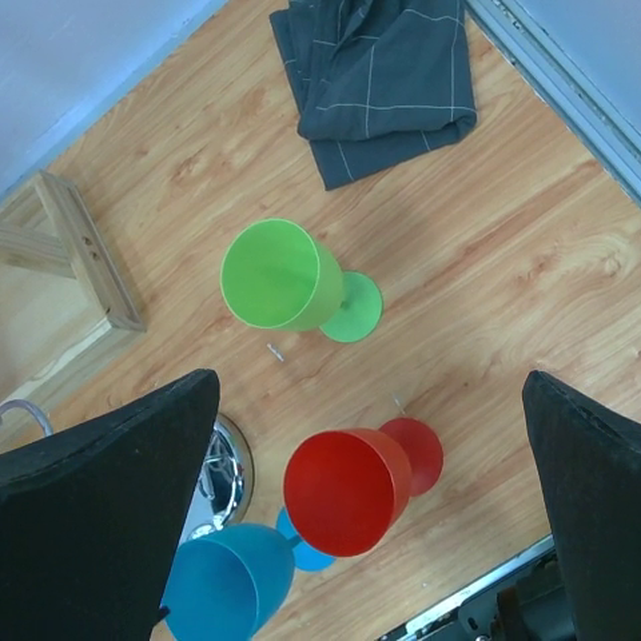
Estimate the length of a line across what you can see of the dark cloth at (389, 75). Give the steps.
True size ≈ 19.3 cm
Edge pixels: (296, 99), (468, 56)
Apparent size = √((468 − 296)² + (99 − 56)²) = 177 px
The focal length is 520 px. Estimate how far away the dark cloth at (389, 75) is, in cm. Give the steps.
Distance = focal length × true size ÷ apparent size = 520 × 19.3 ÷ 177 = 56.7 cm
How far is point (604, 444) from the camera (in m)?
0.096
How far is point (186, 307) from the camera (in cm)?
60.1
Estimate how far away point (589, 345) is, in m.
0.473
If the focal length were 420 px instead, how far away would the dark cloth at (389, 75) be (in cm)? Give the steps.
Distance = focal length × true size ÷ apparent size = 420 × 19.3 ÷ 177 = 45.8 cm
